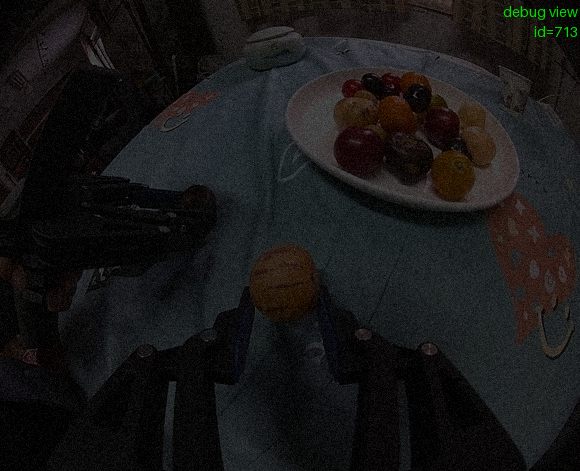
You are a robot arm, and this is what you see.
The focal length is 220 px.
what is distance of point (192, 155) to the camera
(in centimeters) 25 cm
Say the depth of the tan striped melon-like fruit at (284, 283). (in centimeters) 10 cm
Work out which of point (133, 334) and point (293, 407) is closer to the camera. point (293, 407)
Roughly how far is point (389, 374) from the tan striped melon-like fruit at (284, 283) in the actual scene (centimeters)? 6 cm
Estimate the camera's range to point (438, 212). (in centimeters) 14 cm
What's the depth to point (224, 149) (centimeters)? 24 cm
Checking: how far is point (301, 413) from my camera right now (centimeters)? 10 cm
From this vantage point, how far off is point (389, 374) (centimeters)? 5 cm
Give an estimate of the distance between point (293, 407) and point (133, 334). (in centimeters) 15 cm
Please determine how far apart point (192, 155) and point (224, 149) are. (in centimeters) 5 cm
